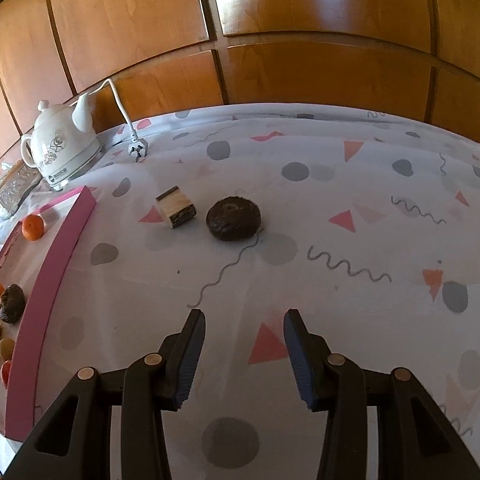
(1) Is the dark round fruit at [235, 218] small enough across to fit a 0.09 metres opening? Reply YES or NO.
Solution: YES.
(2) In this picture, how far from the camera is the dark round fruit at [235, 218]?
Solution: 17.6 centimetres.
